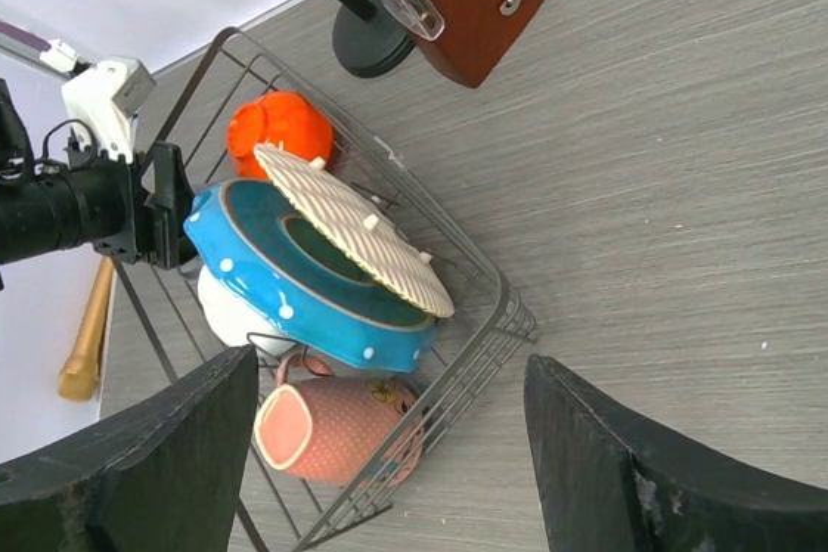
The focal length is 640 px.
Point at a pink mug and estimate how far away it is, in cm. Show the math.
Pixel: (328, 416)
Endpoints: (324, 482), (355, 379)
Span in pixels = √((355 − 324)² + (482 − 379)²) = 108 px
Real span ≈ 7.1 cm
Distance = focal length × real span / span in pixels = 640 × 7.1 / 108 = 42.1 cm
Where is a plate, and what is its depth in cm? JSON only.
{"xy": [267, 254], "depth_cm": 37.4}
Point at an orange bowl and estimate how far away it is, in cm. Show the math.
Pixel: (279, 121)
Endpoints: (227, 149), (326, 118)
Span in pixels = √((326 − 227)² + (149 − 118)²) = 104 px
Real span ≈ 9.5 cm
Distance = focal length × real span / span in pixels = 640 × 9.5 / 104 = 58.5 cm
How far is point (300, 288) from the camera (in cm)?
37.0
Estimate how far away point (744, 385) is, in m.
0.373
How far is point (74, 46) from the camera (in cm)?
84.5
